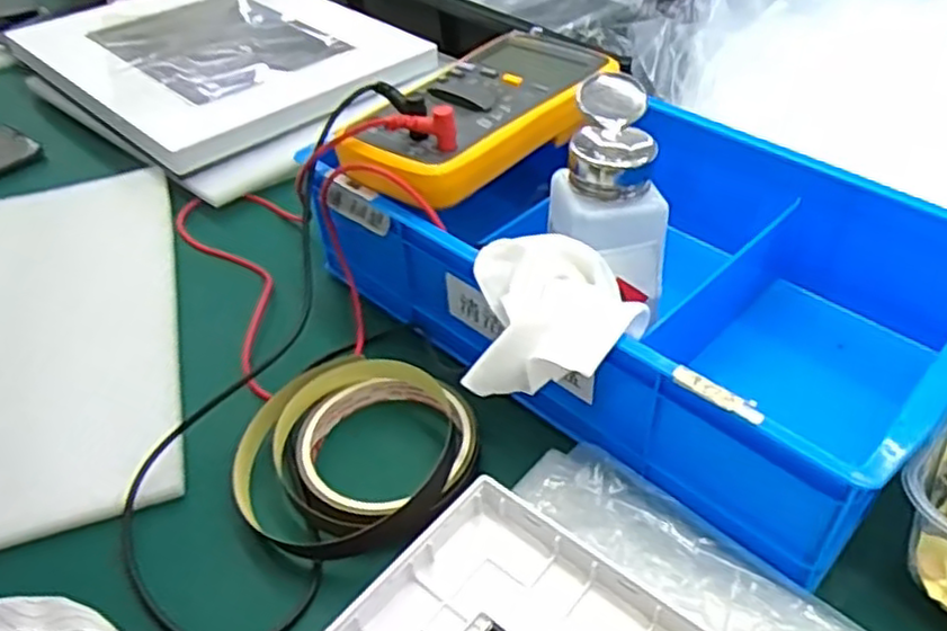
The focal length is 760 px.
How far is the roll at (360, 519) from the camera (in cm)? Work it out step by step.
Opposite edges: (233, 458), (478, 458)
Real size: about 12.1 cm
Size in the image = 478 - 233 = 245 px
Distance = focal length * real size / size in the image = 760 * 12.1 / 245 = 37.5 cm
